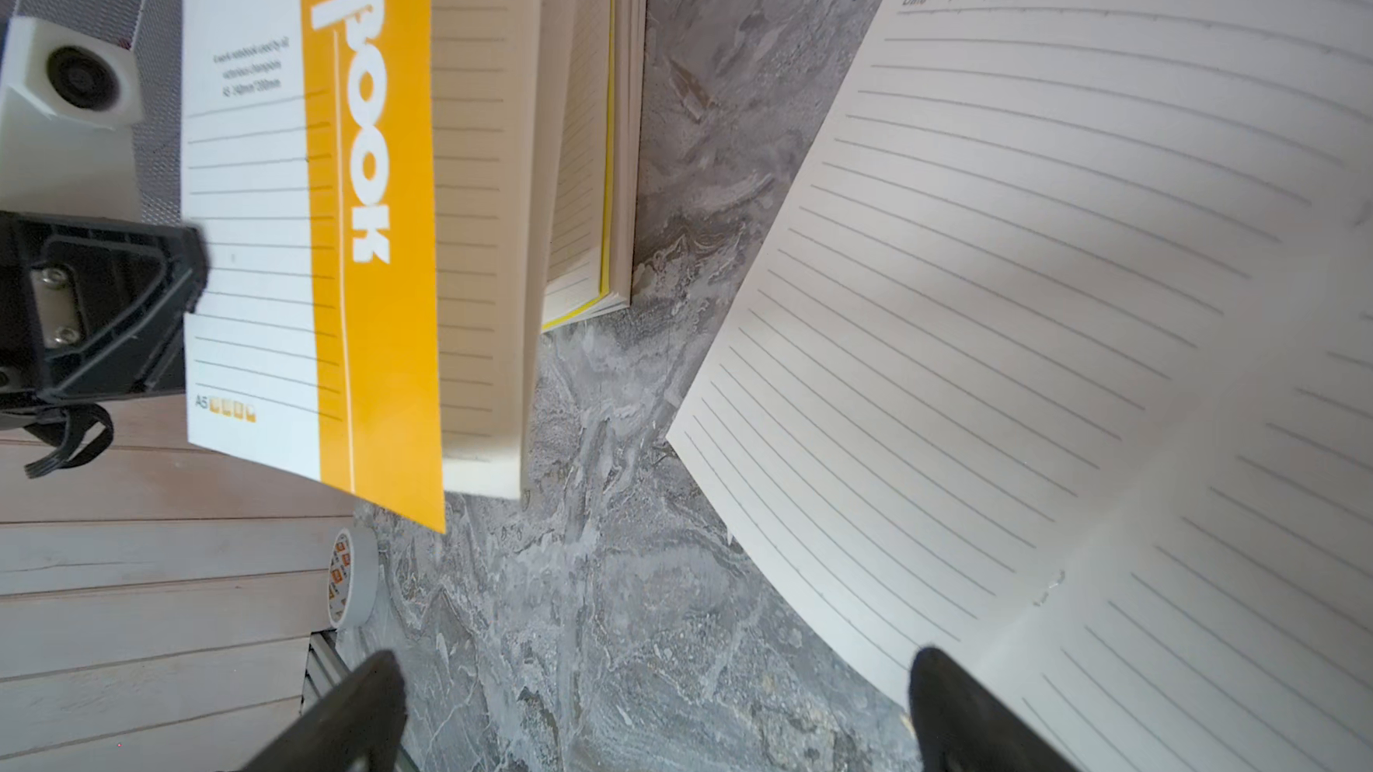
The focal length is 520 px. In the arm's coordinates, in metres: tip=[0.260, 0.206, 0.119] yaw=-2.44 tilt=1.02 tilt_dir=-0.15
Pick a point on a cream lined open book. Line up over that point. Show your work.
Cream lined open book: at (1075, 287)
Going straight down, the gripper lands at: (912, 611)
Gap right in the picture ≈ 0.055 m
Gap up in the picture ≈ 0.087 m
Picture right, in the arm's axes = (cos(yaw), sin(yaw)) = (cos(-2.44), sin(-2.44)) = (-0.764, -0.645)
Picture up, in the arm's axes = (-sin(yaw), cos(yaw)) = (0.645, -0.764)
Move = gap right * picture right + gap up * picture up = 0.055 * (-0.764, -0.645) + 0.087 * (0.645, -0.764) = (0.014, -0.102) m
Target = tip + move = (0.260, 0.206) + (0.014, -0.102) = (0.274, 0.104) m
Length of the move = sqrt(0.014^2 + (-0.102)^2) = 0.103 m
Already lined up (within 0.02 m)? 0.103 >= 0.02, so no
